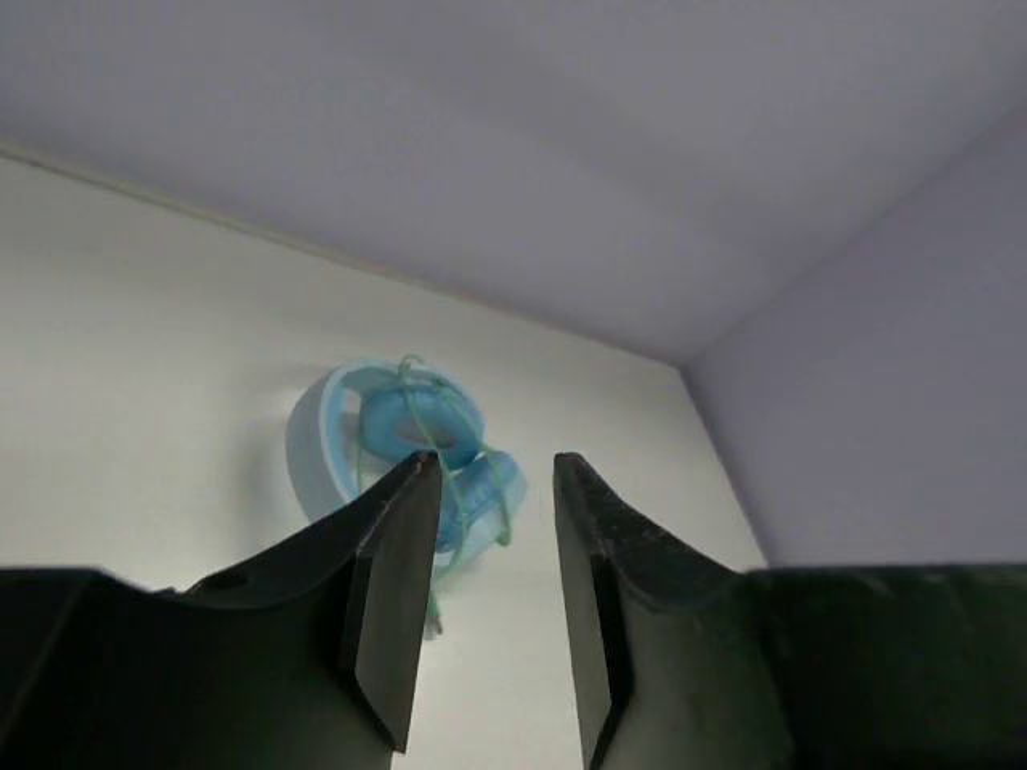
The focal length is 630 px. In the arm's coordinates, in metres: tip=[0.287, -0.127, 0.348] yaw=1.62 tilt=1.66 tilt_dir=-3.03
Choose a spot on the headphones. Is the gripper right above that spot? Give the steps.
Headphones: at (403, 425)
Going straight down, the gripper lands: below the picture
Error right in the picture ≈ 0.084 m
Error up in the picture ≈ 0.268 m
Picture right, in the arm's axes = (cos(yaw), sin(yaw)) = (cos(1.62), sin(1.62)) = (-0.049, 0.999)
Picture up, in the arm's axes = (-sin(yaw), cos(yaw)) = (-0.999, -0.049)
Move = error right × picture right + error up × picture up = 0.084 × (-0.049, 0.999) + 0.268 × (-0.999, -0.049) = (-0.272, 0.071) m
Target = tip + move = (0.287, -0.127) + (-0.272, 0.071) = (0.015, -0.056) m
Distance to move = √((-0.272)² + 0.071²) = 0.281 m
Lined up (within 0.02 m)? 0.281 ≥ 0.02, so no
